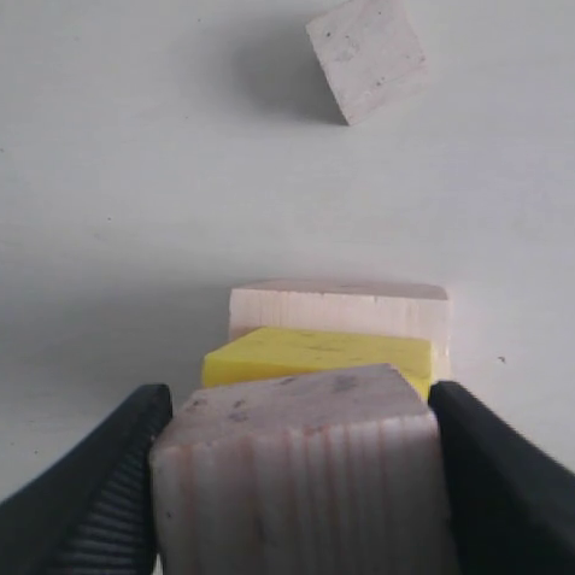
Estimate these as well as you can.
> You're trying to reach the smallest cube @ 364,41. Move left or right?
Right for the smallest cube @ 364,41.
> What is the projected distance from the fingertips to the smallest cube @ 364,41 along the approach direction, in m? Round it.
Roughly 0.16 m ahead of the tips.
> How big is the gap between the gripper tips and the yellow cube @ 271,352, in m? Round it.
The yellow cube @ 271,352 is 0.05 m away.
